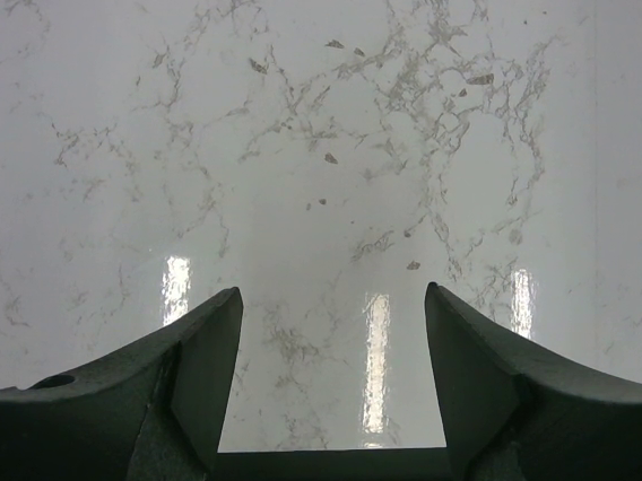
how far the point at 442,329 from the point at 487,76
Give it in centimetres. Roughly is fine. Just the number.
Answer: 31
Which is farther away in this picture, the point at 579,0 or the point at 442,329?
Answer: point at 579,0
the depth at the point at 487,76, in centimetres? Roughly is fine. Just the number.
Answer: 37
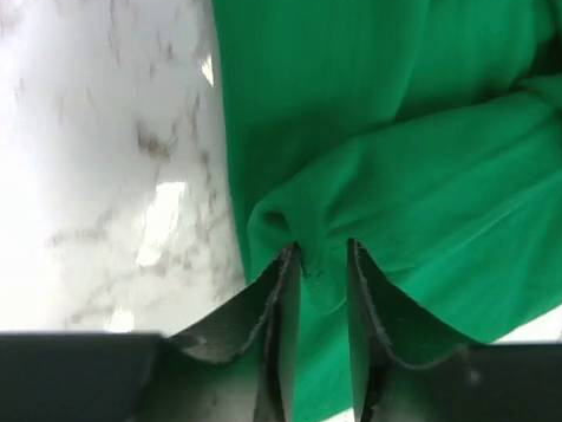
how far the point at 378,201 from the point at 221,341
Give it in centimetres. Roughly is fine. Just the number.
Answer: 10
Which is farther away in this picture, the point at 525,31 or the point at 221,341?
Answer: point at 525,31
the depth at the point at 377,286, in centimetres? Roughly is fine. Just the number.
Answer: 10
